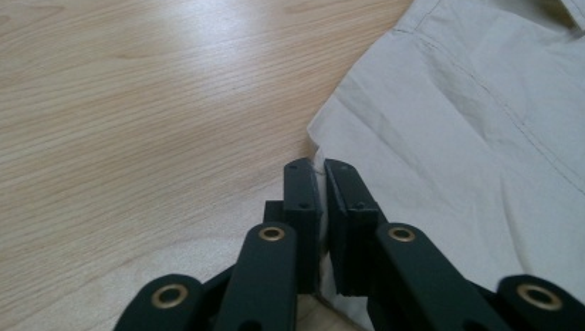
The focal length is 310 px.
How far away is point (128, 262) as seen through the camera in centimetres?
9.8

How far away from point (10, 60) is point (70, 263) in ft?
0.348

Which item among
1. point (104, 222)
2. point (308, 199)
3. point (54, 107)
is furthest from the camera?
point (54, 107)

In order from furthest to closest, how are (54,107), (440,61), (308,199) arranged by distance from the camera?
(440,61) → (54,107) → (308,199)

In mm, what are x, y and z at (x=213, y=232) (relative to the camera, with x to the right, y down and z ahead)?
(-27, 23, 105)

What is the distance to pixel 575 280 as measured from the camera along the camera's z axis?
105 millimetres

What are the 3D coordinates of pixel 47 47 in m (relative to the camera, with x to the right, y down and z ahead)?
(-0.116, -0.056, 0.144)

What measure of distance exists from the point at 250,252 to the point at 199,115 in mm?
82

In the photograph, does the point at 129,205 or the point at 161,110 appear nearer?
the point at 129,205

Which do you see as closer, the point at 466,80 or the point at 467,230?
the point at 467,230

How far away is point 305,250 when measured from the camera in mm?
77

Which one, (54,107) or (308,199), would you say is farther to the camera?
(54,107)

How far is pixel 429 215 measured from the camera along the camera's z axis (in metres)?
0.113

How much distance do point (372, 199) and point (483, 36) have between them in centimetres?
13.9

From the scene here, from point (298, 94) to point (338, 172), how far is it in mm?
59

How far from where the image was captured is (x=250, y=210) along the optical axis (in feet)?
0.361

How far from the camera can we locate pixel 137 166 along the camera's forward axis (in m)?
0.116

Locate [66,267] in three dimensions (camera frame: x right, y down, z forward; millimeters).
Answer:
(-72, 32, 96)

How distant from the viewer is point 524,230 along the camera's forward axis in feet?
0.370

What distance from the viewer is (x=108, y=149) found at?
0.118 metres

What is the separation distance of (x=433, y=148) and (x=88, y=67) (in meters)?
0.156

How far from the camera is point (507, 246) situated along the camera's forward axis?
10.9cm

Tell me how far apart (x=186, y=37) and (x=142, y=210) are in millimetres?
93
